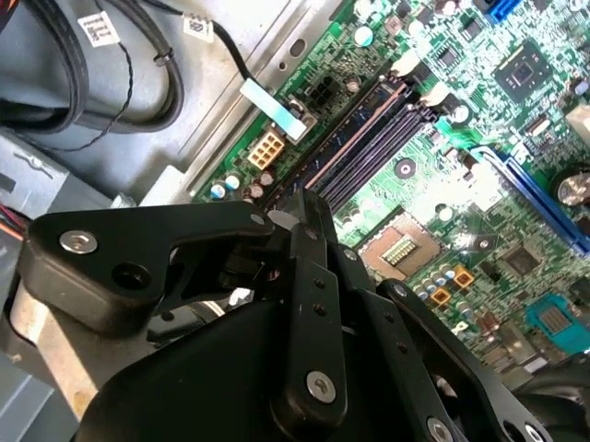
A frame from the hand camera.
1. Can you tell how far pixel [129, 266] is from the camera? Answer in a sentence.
In this image, the depth of pixel [129, 266] is roughly 0.071 metres.
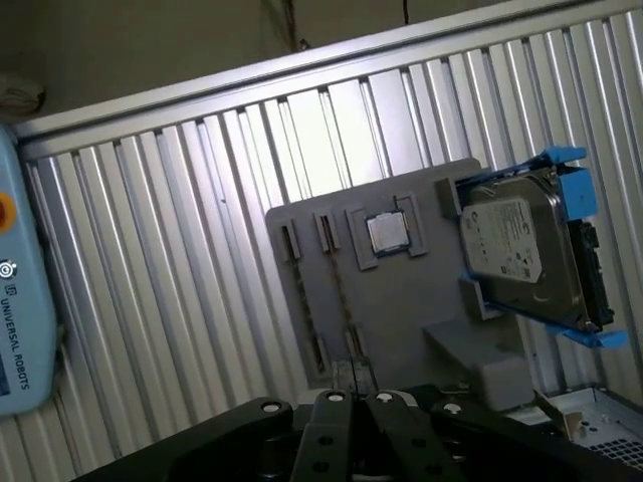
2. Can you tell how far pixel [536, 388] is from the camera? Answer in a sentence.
In this image, the depth of pixel [536, 388] is roughly 0.387 metres.
